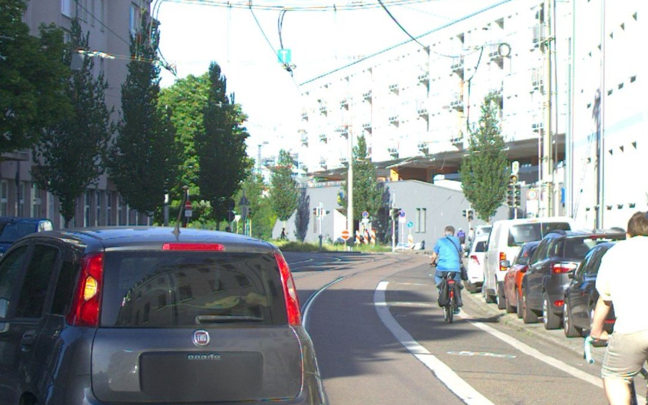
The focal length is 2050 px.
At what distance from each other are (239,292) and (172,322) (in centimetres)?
85

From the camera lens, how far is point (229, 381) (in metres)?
10.6

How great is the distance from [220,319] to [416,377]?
1086 cm

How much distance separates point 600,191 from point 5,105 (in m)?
18.8

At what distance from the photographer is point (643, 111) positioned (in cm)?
5180

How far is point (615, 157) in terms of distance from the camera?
5870cm

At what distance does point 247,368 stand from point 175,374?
0.44 m

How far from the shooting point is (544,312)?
120ft

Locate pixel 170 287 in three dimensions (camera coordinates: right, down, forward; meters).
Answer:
(-0.80, 0.44, 10.76)

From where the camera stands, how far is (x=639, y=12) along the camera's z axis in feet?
173

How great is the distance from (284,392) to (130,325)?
91 cm

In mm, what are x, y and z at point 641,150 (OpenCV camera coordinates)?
(8174, -1318, 52893)

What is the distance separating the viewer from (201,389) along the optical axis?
10649mm

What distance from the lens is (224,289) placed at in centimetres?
1164

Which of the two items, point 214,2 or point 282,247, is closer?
point 282,247

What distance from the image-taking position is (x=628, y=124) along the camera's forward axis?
55280 millimetres

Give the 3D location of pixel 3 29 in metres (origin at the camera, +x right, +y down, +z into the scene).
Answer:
(-8.49, -4.57, 54.49)

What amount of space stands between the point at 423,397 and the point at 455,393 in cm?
70

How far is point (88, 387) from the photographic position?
34.8ft

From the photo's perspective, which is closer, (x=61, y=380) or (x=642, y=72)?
(x=61, y=380)

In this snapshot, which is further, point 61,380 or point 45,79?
point 45,79
